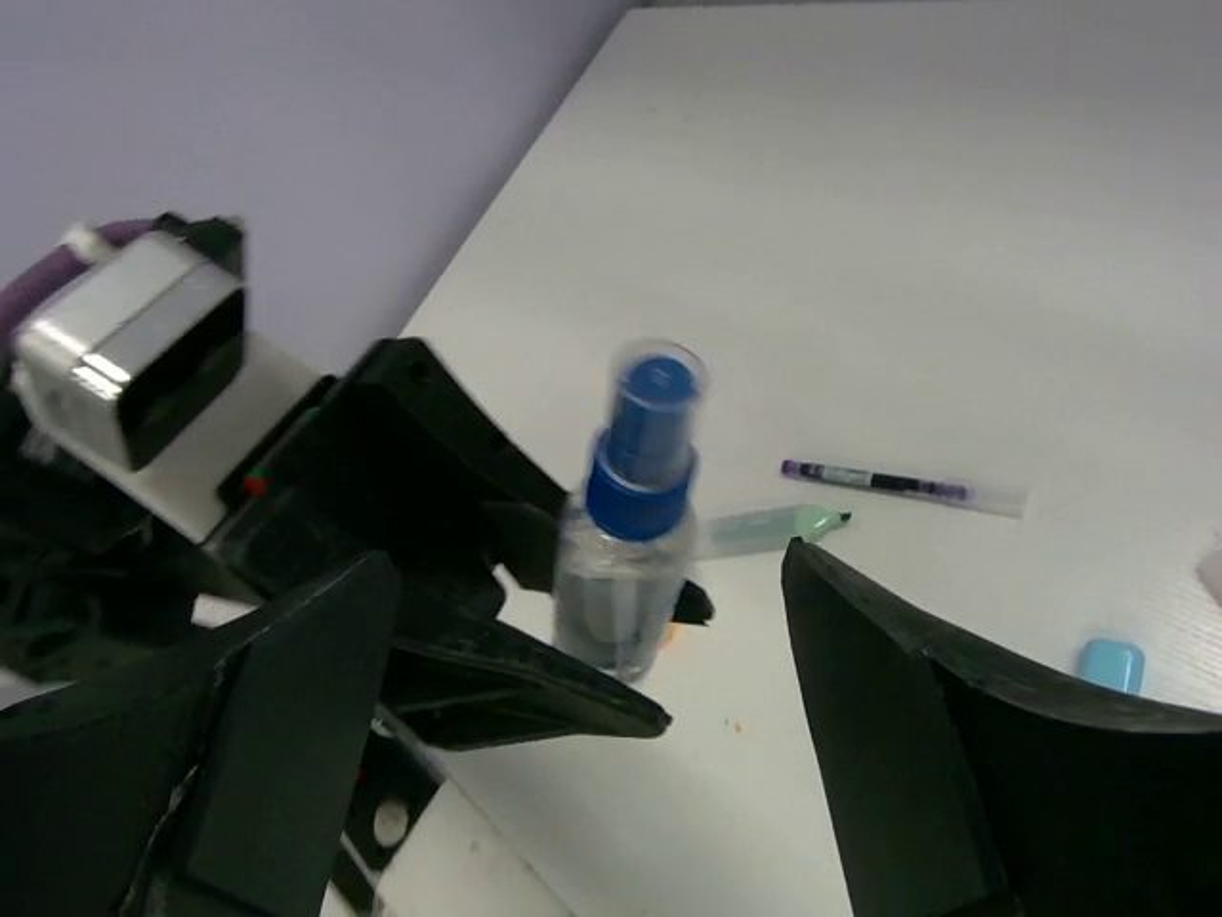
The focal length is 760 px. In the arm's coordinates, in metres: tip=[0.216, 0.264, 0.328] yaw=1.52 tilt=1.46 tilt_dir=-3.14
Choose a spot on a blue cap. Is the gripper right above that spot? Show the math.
Blue cap: pixel (642, 472)
Where the gripper would land: (911, 790)
Offset right in the picture ≈ 0.018 m (measured parallel to the ground, though from here the point appears left of the landing spot)
Offset up in the picture ≈ 0.010 m
Picture right, in the arm's axes = (cos(yaw), sin(yaw)) = (cos(1.52), sin(1.52)) = (0.051, 0.999)
Picture up, in the arm's axes = (-sin(yaw), cos(yaw)) = (-0.999, 0.051)
Move = offset right × picture right + offset up × picture up = 0.018 × (0.051, 0.999) + 0.010 × (-0.999, 0.051) = (-0.009, 0.018) m
Goal = tip + move = (0.216, 0.264) + (-0.009, 0.018) = (0.207, 0.282) m
Length of the move = √((-0.009)² + 0.018²) = 0.02012 m
Lined up (within 0.02 m)? 0.02012 ≥ 0.02, so no
